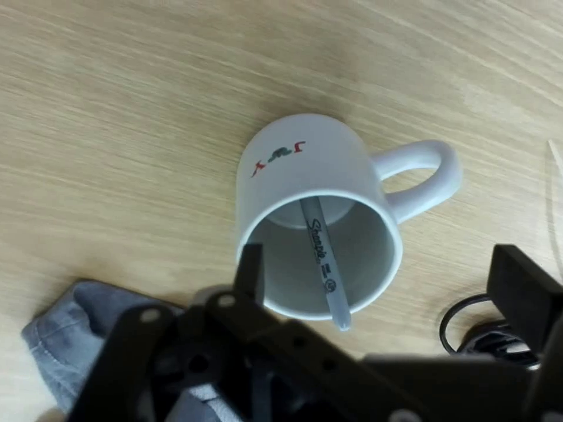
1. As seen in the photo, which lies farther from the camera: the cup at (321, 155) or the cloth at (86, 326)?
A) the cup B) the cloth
B
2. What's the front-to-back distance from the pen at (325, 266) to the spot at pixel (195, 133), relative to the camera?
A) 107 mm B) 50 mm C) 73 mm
B
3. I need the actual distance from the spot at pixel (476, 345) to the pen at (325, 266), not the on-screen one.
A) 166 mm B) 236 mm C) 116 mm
B
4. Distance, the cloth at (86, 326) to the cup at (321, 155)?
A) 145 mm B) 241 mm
B
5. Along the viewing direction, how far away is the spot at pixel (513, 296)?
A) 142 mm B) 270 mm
A
